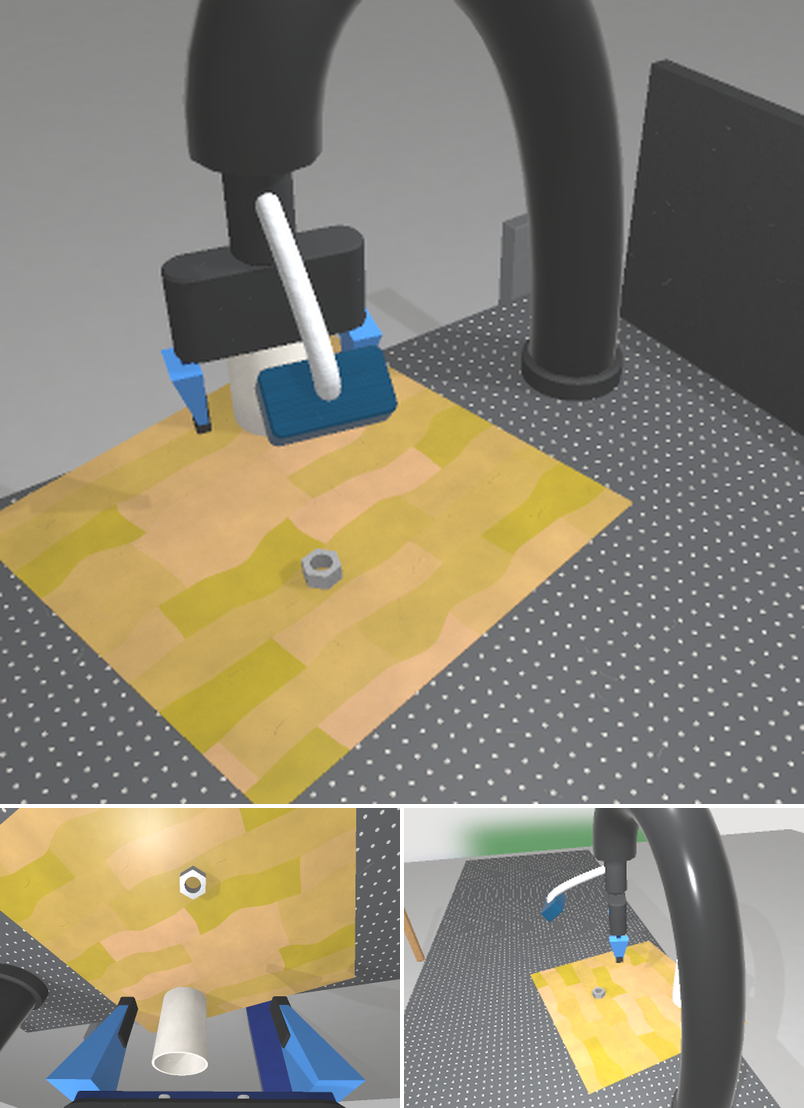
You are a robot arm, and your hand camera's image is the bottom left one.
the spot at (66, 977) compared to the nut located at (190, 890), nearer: The nut located at (190, 890)
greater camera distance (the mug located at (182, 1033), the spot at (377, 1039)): The spot at (377, 1039)
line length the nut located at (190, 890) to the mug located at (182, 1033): 0.173 metres
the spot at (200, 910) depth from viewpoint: 0.228 metres
